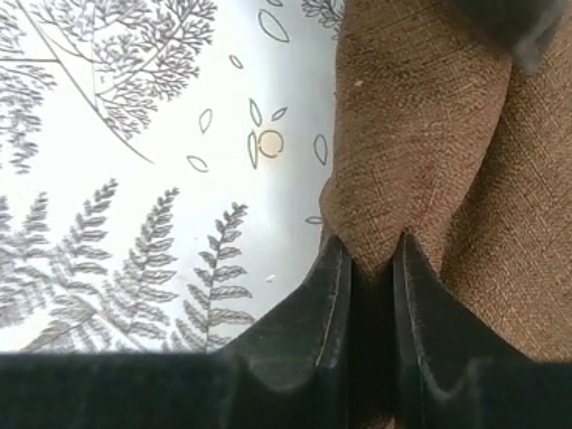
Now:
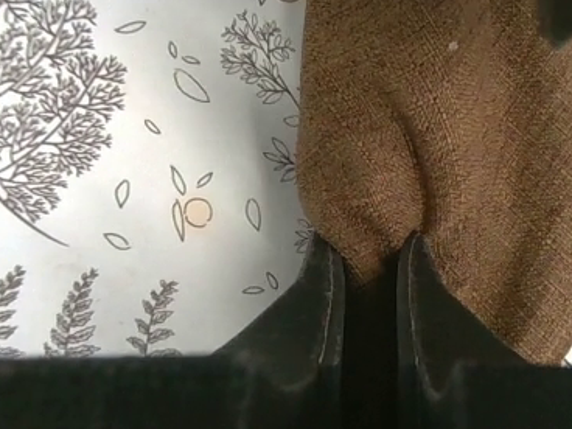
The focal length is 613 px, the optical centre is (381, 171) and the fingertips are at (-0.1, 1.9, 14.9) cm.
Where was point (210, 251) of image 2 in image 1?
[279, 179]
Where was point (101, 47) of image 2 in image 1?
out of view
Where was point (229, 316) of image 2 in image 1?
[290, 241]
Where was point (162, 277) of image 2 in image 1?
[234, 200]
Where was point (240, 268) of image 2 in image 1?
[304, 198]
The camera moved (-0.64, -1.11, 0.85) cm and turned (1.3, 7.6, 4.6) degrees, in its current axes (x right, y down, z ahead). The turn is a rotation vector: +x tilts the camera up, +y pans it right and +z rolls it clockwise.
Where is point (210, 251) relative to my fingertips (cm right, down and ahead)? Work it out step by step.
Match in image 1: (279, 179)
Lens distortion: small
Corrected for the turn = (279, 179) rotated by (-1.3, -7.6, -4.6) degrees = (195, 205)
Parallax in y = 205 − 251 = -46 px
Pixels from centre = 205 − 171 = 34 px
Depth = (focal length × move down − pixels from centre × move ahead) / parallax = (613 × (-1.11) − 34 × 0.85) / (-46) = (-680.43 − 28.9) / (-46) = -709.33 / (-46) = 15.4 cm
Right of the camera = (x − centre x) × depth / focal length = (210 − 381) × 15.4 / 613 = -4.3 cm
Down from the camera = (y − centre y) × depth / focal length = (251 − 171) × 15.4 / 613 = 2.0 cm
Offset = (right, down, depth) − fingertips = (-4.3, 2.0, 15.4) − (-0.1, 1.9, 14.9) = (-4.2, 0.1, 0.5) cm
Would closing now pinch that exact spot? maybe
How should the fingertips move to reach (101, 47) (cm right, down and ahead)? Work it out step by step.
Match in image 1: out of view, so can't triangulate
Depth by eye ≈ 15.3 cm
Right of the camera = (x − centre x) × depth / focal length = (101 − 381) × 15.3 / 613 = -7.0 cm
Down from the camera = (y − centre y) × depth / focal length = (47 − 171) × 15.3 / 613 = -3.1 cm
Offset = (right, down, depth) − fingertips = (-7.0, -3.1, 15.3) − (-0.1, 1.9, 14.9) = (-6.9, -5.0, 0.4) cm
Would closing now pinch that exact spot? no
